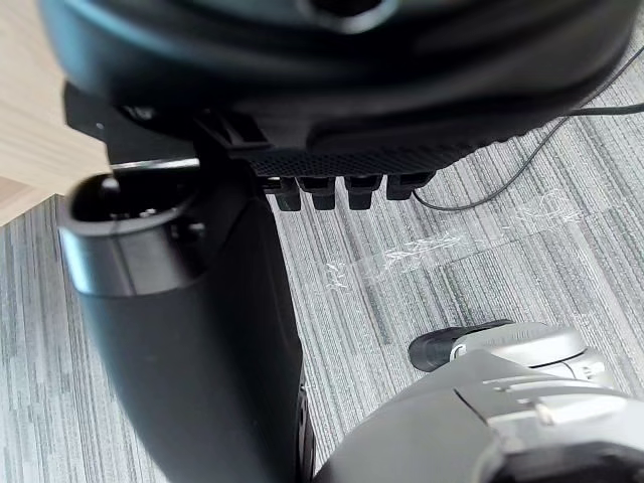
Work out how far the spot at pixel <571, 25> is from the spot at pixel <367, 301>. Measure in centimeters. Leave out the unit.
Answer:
60.4
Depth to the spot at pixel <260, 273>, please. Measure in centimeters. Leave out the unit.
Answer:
6.0
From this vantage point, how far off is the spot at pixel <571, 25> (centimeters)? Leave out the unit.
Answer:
4.3
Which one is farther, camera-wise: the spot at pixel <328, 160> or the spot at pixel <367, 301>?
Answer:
spot at pixel <367, 301>
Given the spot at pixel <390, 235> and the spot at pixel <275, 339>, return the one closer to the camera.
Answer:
spot at pixel <275, 339>
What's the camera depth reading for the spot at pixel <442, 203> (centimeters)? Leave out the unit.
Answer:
61.0
